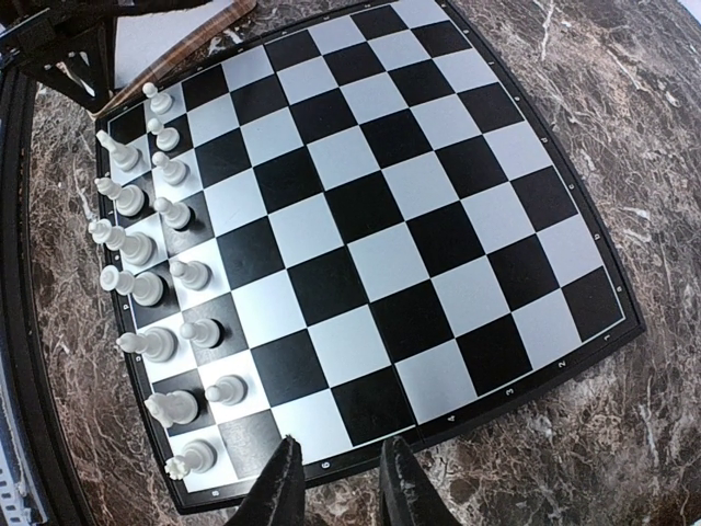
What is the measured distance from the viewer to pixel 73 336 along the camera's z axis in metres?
0.211

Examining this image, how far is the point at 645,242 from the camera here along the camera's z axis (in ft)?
0.610

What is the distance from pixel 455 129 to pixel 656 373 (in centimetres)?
19.6

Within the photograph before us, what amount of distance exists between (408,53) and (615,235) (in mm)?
174

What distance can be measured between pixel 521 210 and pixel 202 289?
175mm

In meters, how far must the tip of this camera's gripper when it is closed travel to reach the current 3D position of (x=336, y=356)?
0.083

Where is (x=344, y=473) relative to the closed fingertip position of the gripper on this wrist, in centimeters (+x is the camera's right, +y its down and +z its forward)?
(0.2, 5.0, 7.0)

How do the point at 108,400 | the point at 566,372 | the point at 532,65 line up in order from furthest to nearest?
the point at 532,65
the point at 108,400
the point at 566,372

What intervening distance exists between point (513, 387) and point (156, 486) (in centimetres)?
21.3

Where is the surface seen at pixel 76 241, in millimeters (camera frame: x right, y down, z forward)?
(-193, -16, 228)

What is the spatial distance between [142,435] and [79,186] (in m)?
0.189

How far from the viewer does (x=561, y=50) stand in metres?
0.223

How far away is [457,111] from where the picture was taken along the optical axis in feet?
0.653

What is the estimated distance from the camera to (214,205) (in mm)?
201

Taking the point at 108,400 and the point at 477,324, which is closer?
the point at 477,324

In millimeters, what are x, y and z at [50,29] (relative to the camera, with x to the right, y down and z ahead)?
(-179, -145, 152)

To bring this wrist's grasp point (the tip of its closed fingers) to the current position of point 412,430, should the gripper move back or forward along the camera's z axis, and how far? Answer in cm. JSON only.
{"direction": "forward", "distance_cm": 7.2}

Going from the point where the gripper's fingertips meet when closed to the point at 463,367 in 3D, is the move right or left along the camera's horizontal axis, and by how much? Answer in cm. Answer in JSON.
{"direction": "right", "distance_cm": 5.9}

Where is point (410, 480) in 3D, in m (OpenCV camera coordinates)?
(0.015, 0.046, 0.070)

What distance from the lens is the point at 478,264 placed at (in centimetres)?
17.9

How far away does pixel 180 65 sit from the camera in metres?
0.254

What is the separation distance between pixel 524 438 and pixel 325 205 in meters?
0.166

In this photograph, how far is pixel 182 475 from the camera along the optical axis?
14.5cm

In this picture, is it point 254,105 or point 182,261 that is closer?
point 182,261

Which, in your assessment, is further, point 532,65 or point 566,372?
point 532,65

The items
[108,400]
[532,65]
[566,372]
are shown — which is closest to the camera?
[566,372]

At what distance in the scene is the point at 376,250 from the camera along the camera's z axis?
0.610 feet
